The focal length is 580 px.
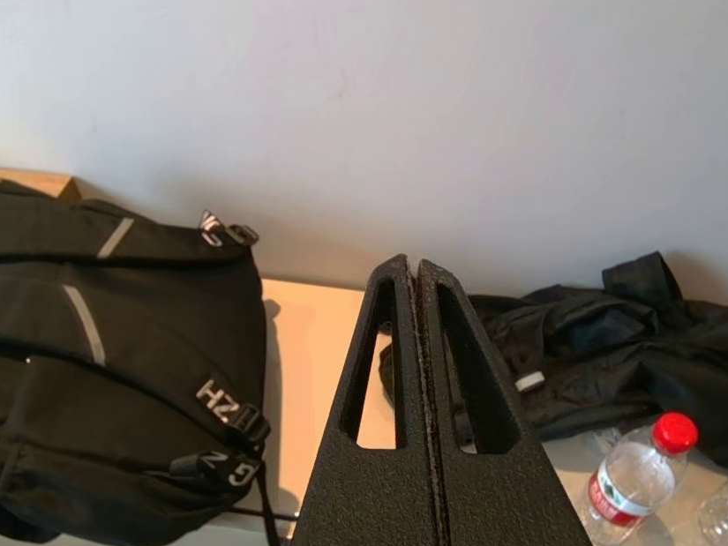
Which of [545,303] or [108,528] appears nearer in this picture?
[108,528]

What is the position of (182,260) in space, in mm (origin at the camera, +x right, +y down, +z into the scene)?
(-200, -13, 637)

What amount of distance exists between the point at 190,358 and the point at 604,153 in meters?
0.494

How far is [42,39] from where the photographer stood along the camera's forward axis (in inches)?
26.12

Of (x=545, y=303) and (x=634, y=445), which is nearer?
(x=634, y=445)

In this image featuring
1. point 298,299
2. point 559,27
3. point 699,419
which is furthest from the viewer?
point 298,299

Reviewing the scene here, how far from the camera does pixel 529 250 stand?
76.3 centimetres

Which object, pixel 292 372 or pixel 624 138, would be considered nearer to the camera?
pixel 624 138

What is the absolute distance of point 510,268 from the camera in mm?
793

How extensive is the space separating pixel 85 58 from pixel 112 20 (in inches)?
2.70

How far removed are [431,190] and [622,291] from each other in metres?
0.266

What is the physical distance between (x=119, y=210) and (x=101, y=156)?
156mm

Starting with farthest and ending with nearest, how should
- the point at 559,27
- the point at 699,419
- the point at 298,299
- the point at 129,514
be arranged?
1. the point at 298,299
2. the point at 699,419
3. the point at 559,27
4. the point at 129,514

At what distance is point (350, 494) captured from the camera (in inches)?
2.92

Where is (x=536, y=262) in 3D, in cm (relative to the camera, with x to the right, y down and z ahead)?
(23.4, -1.4, 77.6)

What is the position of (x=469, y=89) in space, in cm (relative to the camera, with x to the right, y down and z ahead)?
(11.3, -19.4, 61.5)

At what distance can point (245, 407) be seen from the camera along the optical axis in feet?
1.819

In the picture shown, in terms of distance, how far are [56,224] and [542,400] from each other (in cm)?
55.9

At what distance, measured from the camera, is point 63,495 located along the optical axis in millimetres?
474

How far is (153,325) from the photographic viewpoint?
1.815 ft

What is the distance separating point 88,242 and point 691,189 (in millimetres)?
663

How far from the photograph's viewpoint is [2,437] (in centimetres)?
47.3

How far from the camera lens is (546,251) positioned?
0.758 m
